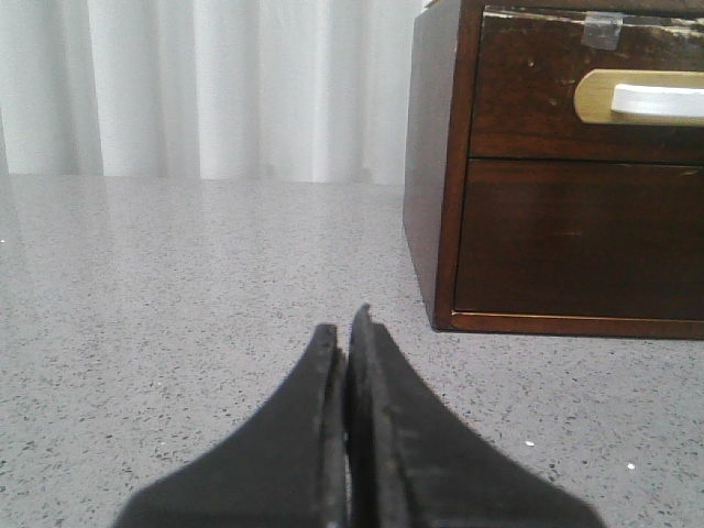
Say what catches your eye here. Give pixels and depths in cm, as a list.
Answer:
- cream-rimmed pale panel (644, 99): 28.3 cm
- countertop (166, 331): 34.7 cm
- cabinet (435, 165): 36.7 cm
- drawer (583, 92): 30.4 cm

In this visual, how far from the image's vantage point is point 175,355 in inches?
12.61

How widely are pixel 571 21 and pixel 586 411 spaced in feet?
0.680

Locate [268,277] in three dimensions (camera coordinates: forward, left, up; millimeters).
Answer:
(436, 68, -31)

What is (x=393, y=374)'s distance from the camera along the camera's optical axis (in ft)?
0.310

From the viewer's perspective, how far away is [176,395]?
0.929 feet

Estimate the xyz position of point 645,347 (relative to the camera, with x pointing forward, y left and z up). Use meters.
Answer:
(0.343, -0.184, -0.068)

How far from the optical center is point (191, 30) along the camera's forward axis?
69.7 cm

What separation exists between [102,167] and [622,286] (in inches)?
26.85

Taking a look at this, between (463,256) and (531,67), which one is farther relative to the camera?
(463,256)

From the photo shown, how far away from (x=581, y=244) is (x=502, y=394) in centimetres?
10.9

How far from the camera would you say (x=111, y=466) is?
23.5cm

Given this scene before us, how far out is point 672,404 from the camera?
28.7cm

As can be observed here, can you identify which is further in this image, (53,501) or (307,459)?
(53,501)

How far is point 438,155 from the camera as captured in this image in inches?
13.89

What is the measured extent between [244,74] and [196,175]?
15.9 centimetres

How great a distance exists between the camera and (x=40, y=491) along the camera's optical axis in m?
0.220
